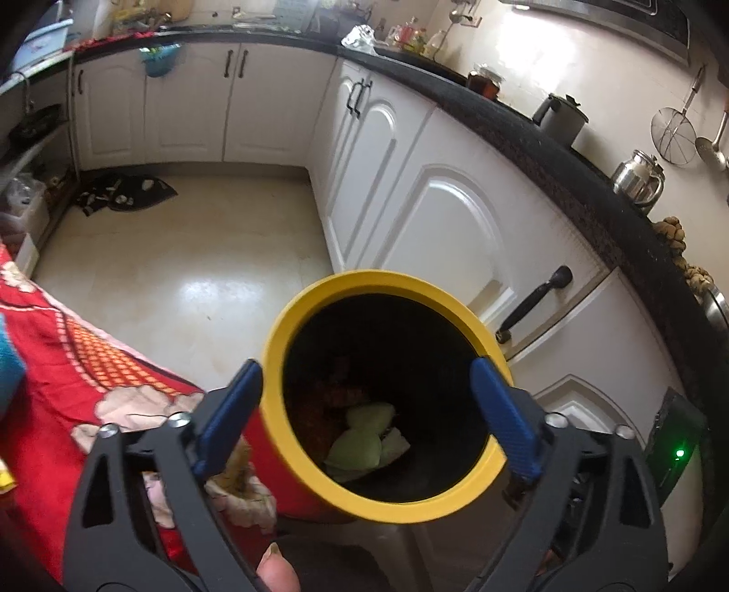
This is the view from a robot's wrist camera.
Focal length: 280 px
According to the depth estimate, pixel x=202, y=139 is 0.99 meters from the camera.
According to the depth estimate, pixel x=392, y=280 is 0.33 meters from the camera.
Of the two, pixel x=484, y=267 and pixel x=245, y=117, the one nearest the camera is pixel x=484, y=267.
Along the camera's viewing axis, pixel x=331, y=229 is 0.92 meters out.
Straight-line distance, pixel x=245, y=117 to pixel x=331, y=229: 0.70 meters.
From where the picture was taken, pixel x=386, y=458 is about 0.38 meters away.
